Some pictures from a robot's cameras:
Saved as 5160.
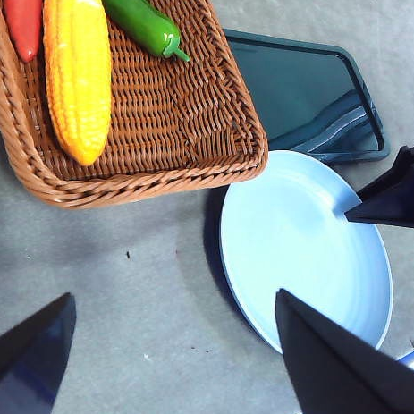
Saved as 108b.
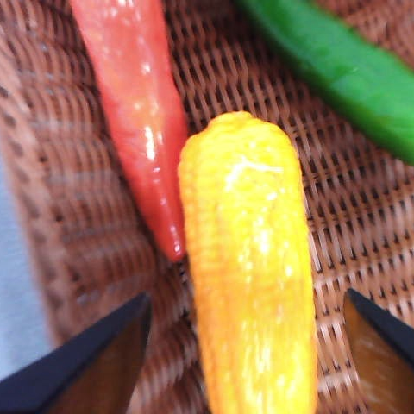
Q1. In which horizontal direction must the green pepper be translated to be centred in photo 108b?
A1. left

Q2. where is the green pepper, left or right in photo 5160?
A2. left

